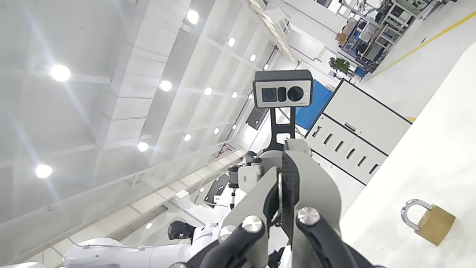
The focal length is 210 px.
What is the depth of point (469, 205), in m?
0.244
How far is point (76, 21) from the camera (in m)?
2.280
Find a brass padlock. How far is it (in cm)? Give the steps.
Location: (435, 223)
Edge pixels: (417, 233), (434, 205)
Size in the image = √((434 − 417)² + (233 − 205)²) = 33 px
Actual size ≈ 4.2 cm
Depth = focal length × actual size ÷ size in the image = 210 × 4.2 ÷ 33 = 26.7 cm
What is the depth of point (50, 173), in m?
2.928
